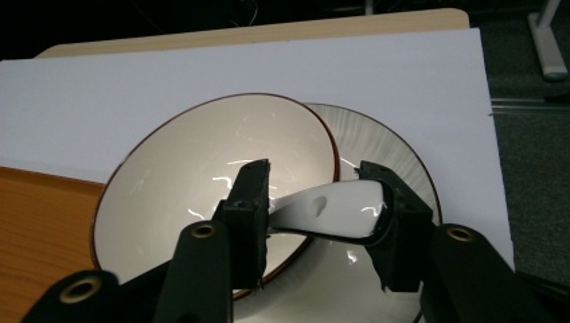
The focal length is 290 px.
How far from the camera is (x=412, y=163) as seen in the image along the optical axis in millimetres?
169

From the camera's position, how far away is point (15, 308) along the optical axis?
0.19 m

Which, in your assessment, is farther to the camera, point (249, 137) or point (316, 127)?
point (249, 137)

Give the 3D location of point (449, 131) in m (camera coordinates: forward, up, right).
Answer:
(0.211, 0.022, 0.120)

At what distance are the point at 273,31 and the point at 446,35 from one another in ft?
0.78

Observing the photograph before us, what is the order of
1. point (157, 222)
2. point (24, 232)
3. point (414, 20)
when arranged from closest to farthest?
point (157, 222), point (24, 232), point (414, 20)

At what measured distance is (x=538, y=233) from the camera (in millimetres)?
818

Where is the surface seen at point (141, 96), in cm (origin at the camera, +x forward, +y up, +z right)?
(35.0, 7.8, -17.2)

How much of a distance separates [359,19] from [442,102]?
22.7 cm

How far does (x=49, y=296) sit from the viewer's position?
0.168 feet

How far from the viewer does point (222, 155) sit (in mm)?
165

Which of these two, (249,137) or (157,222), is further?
(249,137)

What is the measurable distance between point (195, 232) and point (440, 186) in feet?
0.55

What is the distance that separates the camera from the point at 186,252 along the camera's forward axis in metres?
0.06

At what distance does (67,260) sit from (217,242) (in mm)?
211

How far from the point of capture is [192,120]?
16.9 centimetres

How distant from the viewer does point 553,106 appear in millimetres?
1091
